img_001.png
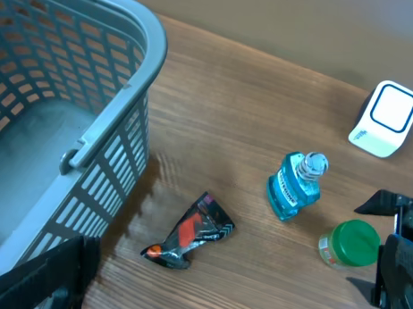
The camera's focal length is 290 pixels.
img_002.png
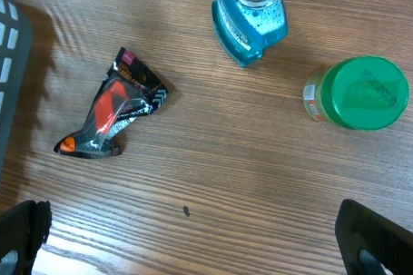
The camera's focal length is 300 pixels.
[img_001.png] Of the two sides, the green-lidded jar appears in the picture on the right.
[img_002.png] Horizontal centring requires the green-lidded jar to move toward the left.
